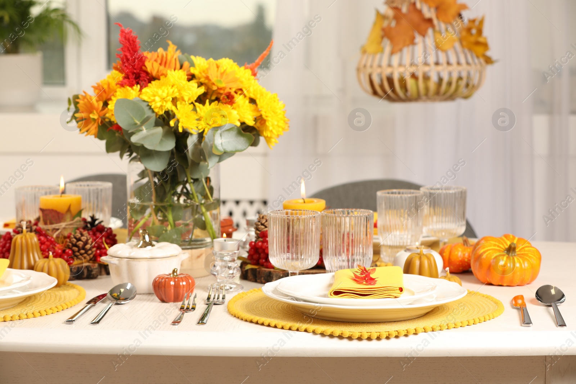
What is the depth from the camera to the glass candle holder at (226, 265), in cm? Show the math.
Edges: (224, 238), (228, 293)
True size across the view ≈ 8.1 cm
Size in the image = √((228 − 224)² + (293 − 238)²) = 55 px
Focal length ≈ 1350 px
Distance from the camera = focal length × true size / size in the image = 1350 × 8.1 / 55 = 198.8 cm
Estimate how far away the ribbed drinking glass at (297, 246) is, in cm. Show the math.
Edges: (293, 209), (293, 275)
True size across the view ≈ 9.6 cm
Size in the image = 275 − 209 = 66 px
Distance from the camera = focal length × true size / size in the image = 1350 × 9.6 / 66 = 196.4 cm
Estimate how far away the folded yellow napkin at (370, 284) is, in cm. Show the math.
Edges: (330, 289), (404, 288)
True size across the view ≈ 10.1 cm
Size in the image = √((404 − 330)² + (289 − 288)²) = 74 px
Distance from the camera = focal length × true size / size in the image = 1350 × 10.1 / 74 = 184.3 cm
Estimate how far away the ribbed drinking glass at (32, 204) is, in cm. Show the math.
Edges: (14, 192), (58, 192)
True size across the view ≈ 7.3 cm
Size in the image = 58 − 14 = 44 px
Distance from the camera = focal length × true size / size in the image = 1350 × 7.3 / 44 = 224.0 cm
